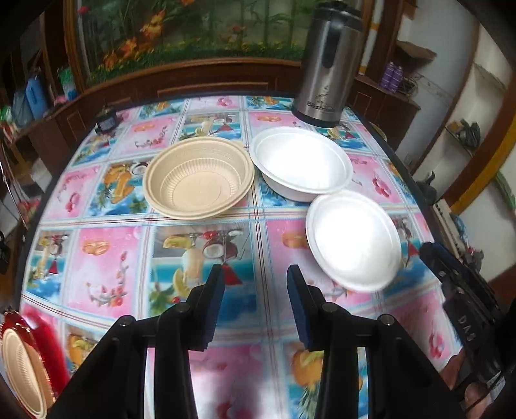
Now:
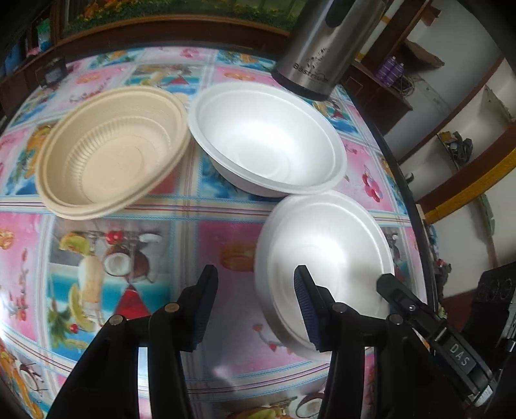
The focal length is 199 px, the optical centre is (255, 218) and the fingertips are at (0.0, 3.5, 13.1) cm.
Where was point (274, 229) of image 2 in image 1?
[313, 220]
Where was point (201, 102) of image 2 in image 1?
[255, 146]
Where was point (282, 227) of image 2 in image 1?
[317, 217]
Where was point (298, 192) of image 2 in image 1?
[322, 192]
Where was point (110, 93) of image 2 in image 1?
[184, 142]
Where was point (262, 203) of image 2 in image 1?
[304, 206]
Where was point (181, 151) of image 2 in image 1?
[252, 178]
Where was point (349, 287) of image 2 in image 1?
[371, 255]
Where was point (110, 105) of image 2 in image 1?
[186, 150]
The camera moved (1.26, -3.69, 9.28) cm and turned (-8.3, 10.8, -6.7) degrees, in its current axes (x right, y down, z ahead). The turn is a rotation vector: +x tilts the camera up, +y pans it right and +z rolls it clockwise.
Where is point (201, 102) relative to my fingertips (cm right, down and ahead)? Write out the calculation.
In image 1: (255, 146)
Lens distortion: too large to triangulate
Estimated depth ≈ 14.4 cm
Right of the camera ≈ -4.6 cm
Down from the camera ≈ -9.9 cm
Offset = (right, down, depth) − fingertips = (-4.6, -9.9, 14.4) − (0.0, 3.5, 13.1) = (-4.6, -13.4, 1.3) cm
Between the fingers? no
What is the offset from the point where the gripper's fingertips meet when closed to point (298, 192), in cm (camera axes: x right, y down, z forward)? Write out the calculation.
In image 1: (322, 192)
Lens distortion: small
Corrected for the turn = (322, 192) rotated by (8.3, -10.8, 6.7) degrees = (288, 170)
Disparity in y = 170 − 192 = -22 px
Pixels from centre = 170 − 218 = -48 px
Depth = (focal length × move down − pixels from centre × move ahead) ÷ disparity = (199 × (-3.69) − (-48) × 9.28) ÷ (-22) = (-734.31 − (-445.44)) ÷ (-22) = -288.87 ÷ (-22) = 13.1 cm
Right of the camera = (x − centre x) × depth ÷ focal length = (298 − 255) × 13.1 ÷ 199 = 2.8 cm
Down from the camera = (y − centre y) × depth ÷ focal length = (192 − 218) × 13.1 ÷ 199 = -1.7 cm
Offset = (right, down, depth) − fingertips = (2.8, -1.7, 13.1) − (0.0, 3.5, 13.1) = (2.8, -5.2, 0.0) cm
Between the fingers? no
